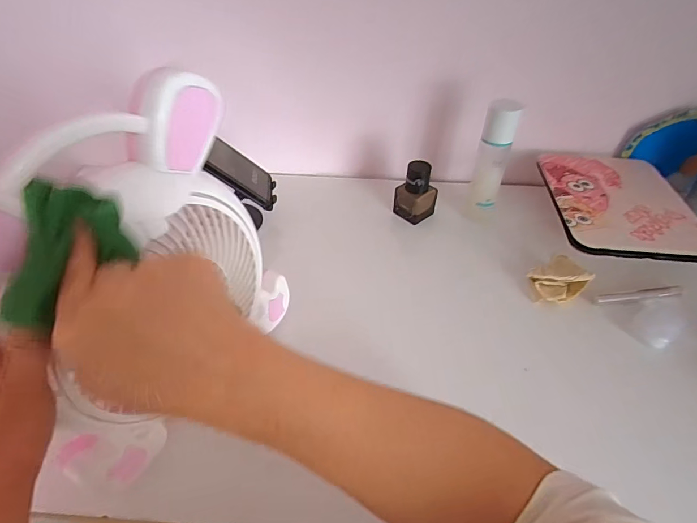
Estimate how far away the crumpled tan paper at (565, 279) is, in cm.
51.0
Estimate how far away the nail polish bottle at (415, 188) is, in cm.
61.7
